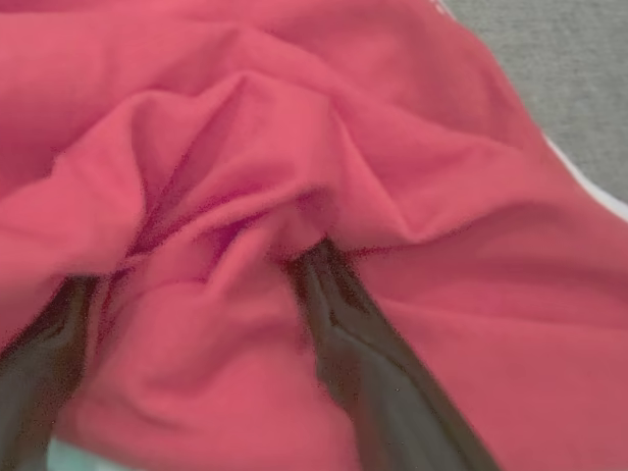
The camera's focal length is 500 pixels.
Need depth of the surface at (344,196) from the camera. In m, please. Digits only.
0.090
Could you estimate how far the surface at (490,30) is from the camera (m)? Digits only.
0.153
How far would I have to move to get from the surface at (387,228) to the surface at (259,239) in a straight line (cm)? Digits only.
2.3
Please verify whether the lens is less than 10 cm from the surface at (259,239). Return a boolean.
True
